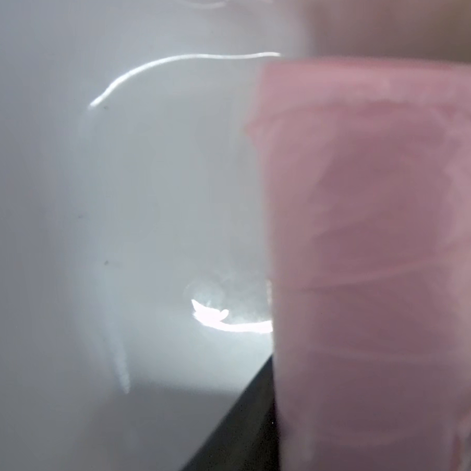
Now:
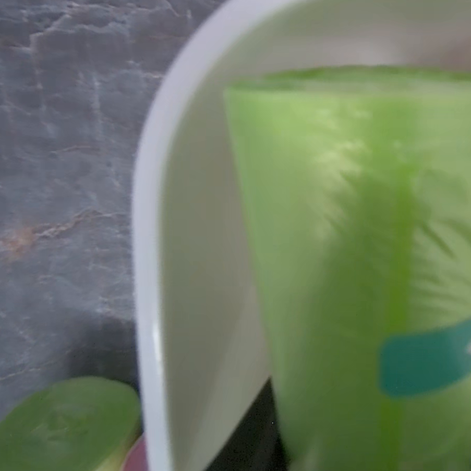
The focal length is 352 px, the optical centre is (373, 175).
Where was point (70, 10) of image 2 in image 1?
out of view
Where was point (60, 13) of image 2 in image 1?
out of view
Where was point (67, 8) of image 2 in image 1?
out of view
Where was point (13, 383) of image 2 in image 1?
out of view
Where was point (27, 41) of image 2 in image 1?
out of view
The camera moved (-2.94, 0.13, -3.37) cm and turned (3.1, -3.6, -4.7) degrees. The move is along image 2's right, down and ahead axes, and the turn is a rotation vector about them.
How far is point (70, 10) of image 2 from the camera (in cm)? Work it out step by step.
In image 1: out of view, so can't triangulate
Depth: about 12.3 cm
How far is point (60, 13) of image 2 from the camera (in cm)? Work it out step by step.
In image 1: out of view, so can't triangulate
Depth: about 12.3 cm
